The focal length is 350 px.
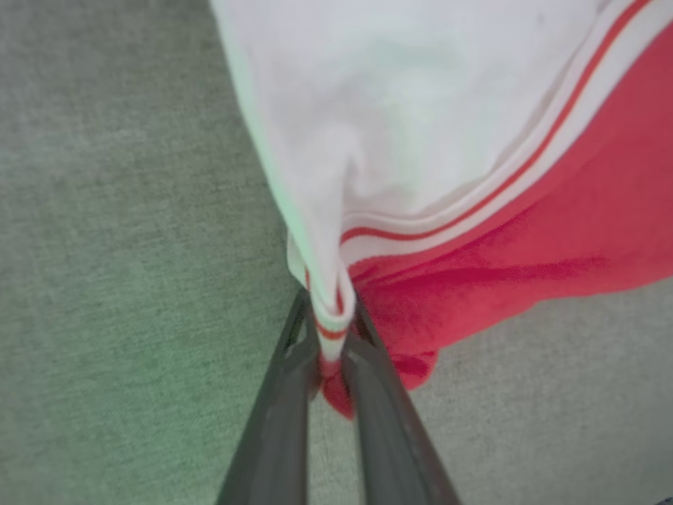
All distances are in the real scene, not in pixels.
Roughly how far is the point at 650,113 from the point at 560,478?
164 millimetres

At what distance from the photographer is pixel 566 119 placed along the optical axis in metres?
0.111

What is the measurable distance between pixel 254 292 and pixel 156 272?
30 mm

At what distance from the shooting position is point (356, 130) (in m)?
0.093

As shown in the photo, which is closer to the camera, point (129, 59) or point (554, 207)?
point (129, 59)

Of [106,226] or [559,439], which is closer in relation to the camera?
[106,226]

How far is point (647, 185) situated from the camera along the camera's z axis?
0.126m

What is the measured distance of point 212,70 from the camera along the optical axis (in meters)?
0.090

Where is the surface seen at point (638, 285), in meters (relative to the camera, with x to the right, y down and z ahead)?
(0.122, 0.014, 0.138)

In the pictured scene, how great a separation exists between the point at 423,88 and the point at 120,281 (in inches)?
4.15

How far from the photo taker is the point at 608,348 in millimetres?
147

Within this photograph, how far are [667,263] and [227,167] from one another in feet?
0.572

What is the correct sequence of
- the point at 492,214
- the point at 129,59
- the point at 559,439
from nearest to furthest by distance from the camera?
the point at 129,59
the point at 492,214
the point at 559,439

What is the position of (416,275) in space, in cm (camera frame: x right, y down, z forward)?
(2.6, 0.7, 11.3)

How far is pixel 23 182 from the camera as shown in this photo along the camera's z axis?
0.087 meters

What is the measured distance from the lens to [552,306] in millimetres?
134

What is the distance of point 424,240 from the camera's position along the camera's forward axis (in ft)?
0.356

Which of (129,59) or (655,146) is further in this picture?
(655,146)

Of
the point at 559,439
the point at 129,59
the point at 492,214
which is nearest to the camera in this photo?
the point at 129,59

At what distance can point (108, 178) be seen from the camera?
9.2 centimetres

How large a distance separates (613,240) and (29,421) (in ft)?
0.695

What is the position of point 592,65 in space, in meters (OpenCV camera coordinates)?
(0.082, -0.060, 0.106)

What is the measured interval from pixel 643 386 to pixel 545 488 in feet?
0.218
